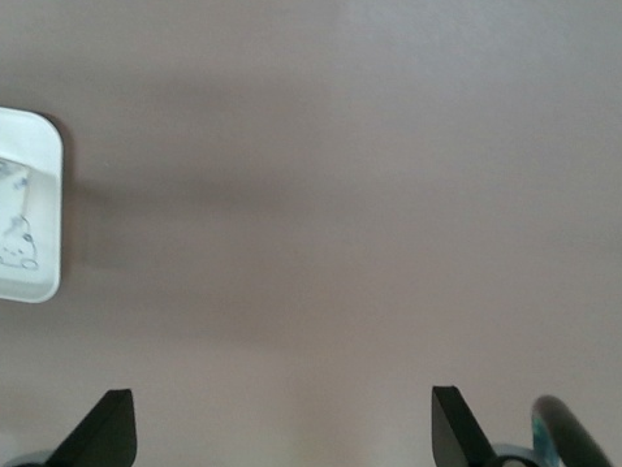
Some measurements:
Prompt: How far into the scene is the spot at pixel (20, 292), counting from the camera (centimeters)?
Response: 57.8 cm

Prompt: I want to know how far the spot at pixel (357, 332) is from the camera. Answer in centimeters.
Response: 59.4 cm

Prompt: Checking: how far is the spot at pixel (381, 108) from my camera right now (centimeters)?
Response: 50.3 cm

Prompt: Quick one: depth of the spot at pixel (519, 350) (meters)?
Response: 0.597 m

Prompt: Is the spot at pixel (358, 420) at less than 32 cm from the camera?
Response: nope

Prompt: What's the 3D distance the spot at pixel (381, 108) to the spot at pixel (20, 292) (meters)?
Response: 0.454 m

